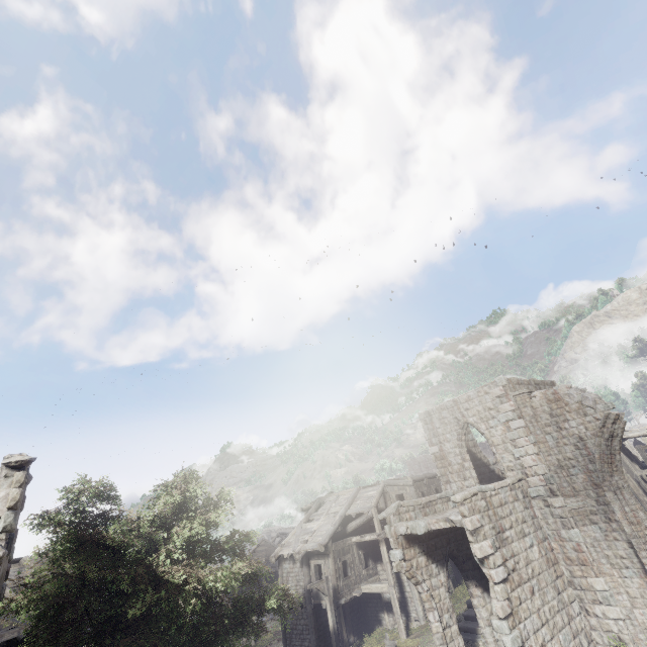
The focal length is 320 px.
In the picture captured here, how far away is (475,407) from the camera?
694 inches

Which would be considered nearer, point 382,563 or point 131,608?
point 131,608

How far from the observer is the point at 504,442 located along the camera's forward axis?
16.2 meters

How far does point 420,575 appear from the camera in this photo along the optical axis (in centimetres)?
1352

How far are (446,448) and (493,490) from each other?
4995mm

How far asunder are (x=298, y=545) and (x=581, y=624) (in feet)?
53.2

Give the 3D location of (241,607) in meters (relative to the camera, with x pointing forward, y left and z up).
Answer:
(12.98, 3.30, -11.37)

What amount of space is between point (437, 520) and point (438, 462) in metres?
6.28

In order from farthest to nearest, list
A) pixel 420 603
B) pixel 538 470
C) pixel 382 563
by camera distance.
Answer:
pixel 382 563
pixel 420 603
pixel 538 470

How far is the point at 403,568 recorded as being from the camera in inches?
528

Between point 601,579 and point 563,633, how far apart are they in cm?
250

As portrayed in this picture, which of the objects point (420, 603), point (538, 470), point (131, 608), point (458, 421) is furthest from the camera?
point (420, 603)

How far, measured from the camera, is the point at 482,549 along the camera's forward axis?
38.6ft

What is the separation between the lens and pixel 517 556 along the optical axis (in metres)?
12.6

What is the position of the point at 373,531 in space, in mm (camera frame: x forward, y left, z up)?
(23922, -3700, -15362)

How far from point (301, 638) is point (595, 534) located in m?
18.6

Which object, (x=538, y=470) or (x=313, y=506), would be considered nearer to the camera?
(x=538, y=470)

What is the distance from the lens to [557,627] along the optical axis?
11891 millimetres

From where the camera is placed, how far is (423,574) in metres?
13.6

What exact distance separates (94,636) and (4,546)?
22.2 ft

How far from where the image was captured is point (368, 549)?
23.6m

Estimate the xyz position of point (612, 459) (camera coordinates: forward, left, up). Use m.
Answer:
(13.18, -11.76, -5.54)
